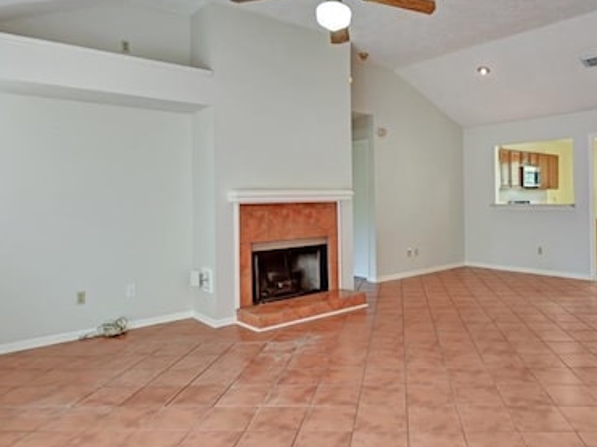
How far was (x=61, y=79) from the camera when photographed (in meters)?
3.89

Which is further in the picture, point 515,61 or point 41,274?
point 515,61

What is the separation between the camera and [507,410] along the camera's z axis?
2.49 m

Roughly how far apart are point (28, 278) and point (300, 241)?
7.68 feet

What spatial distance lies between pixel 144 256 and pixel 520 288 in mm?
4393

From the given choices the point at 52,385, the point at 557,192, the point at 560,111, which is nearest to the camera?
the point at 52,385

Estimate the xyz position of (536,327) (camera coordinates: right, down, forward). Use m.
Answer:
(2.20, 0.96, 3.98)

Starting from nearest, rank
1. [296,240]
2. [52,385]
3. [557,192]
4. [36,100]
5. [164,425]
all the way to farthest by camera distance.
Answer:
[164,425], [52,385], [36,100], [296,240], [557,192]

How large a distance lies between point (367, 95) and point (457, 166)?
2.19m

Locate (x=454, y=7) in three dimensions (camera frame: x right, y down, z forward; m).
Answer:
(1.54, -2.14, 4.25)

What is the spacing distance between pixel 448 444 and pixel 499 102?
5405mm

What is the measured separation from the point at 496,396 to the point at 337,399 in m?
0.96

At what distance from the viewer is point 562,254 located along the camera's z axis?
622 cm

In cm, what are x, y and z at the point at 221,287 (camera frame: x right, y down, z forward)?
(-68, 59, 462)

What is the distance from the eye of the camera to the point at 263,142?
4.77 m

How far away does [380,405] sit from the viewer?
8.88 ft

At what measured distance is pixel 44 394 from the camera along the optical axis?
130 inches

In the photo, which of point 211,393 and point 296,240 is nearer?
point 211,393

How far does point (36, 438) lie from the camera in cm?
273

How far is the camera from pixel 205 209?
4705mm

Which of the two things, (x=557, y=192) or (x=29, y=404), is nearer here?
(x=29, y=404)

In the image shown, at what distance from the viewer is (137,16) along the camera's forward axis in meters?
4.60

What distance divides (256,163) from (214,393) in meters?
2.34
